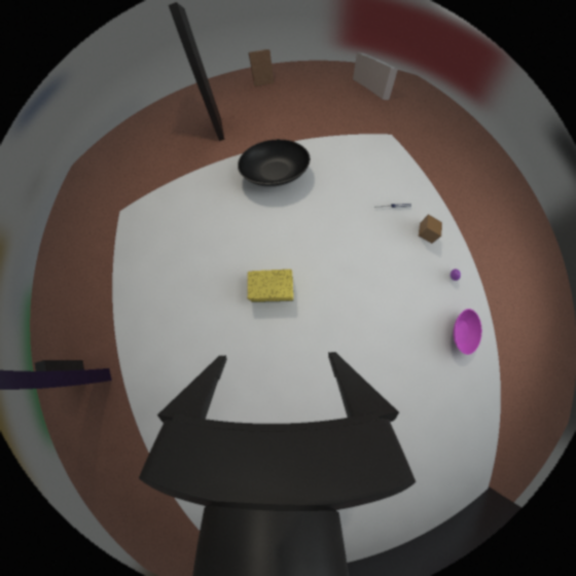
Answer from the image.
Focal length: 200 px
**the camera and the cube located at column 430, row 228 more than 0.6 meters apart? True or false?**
False.

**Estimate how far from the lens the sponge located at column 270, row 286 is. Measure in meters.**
~0.379 meters.

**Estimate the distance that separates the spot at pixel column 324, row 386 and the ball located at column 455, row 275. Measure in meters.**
~0.414 meters.

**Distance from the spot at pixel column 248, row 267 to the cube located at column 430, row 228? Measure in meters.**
~0.446 meters.

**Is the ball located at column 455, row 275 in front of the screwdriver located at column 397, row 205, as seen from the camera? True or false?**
True.

